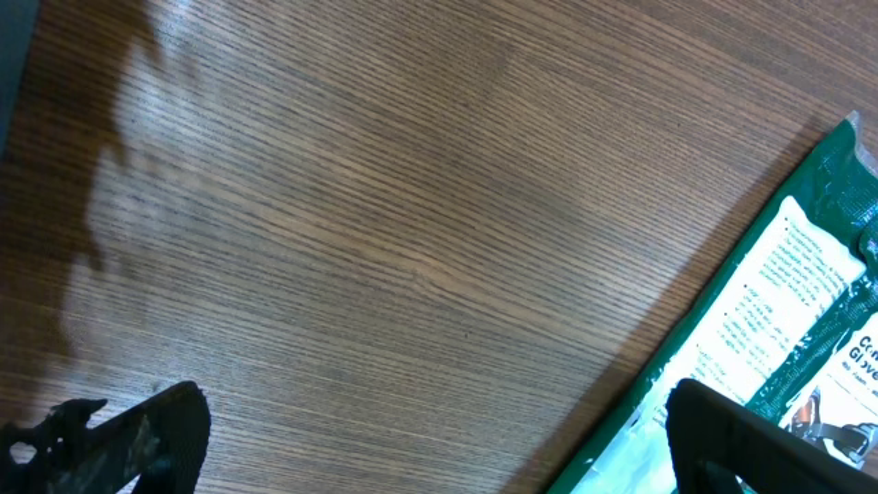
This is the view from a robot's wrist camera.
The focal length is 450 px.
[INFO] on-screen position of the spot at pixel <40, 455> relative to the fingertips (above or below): Below
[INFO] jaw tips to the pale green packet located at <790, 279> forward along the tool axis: 104 millimetres
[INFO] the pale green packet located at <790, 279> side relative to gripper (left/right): Right
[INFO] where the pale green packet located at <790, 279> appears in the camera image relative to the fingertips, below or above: Above
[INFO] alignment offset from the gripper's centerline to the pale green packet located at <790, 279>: 160 millimetres to the right, 29 millimetres down
